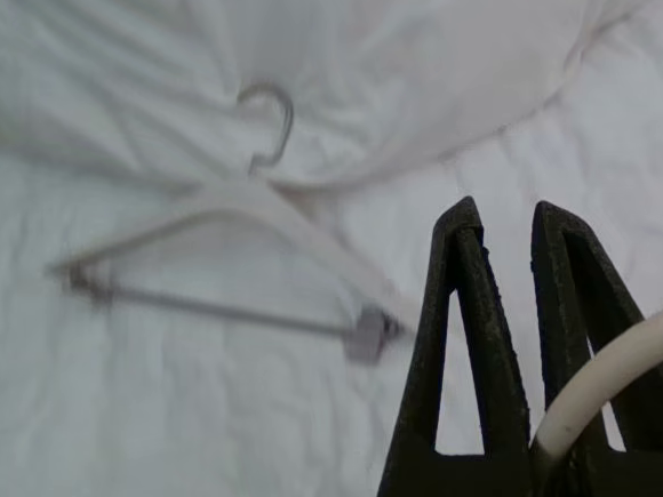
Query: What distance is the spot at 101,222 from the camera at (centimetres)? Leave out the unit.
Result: 90.9
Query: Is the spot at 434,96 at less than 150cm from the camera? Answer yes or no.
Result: Yes
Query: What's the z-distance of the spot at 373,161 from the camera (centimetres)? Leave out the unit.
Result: 75.1
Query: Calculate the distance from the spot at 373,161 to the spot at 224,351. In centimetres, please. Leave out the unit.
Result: 23.6
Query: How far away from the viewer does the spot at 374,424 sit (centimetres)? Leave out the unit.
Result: 62.2
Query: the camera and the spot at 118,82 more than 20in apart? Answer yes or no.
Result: Yes
